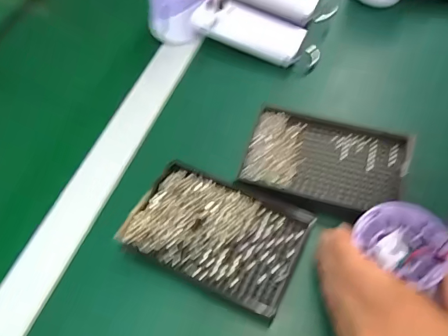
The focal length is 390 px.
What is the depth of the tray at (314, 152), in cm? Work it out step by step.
Edges: (249, 142), (405, 176)
Real size: about 14.3 cm
Size in the image = sqrt((405 - 249)^2 + (176 - 142)^2) = 160 px
Distance = focal length * real size / size in the image = 390 * 14.3 / 160 = 34.9 cm
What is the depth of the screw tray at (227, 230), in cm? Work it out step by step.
Edges: (138, 202), (295, 269)
Real size: about 14.0 cm
Size in the image = sqrt((295 - 138)^2 + (269 - 202)^2) = 171 px
Distance = focal length * real size / size in the image = 390 * 14.0 / 171 = 31.9 cm
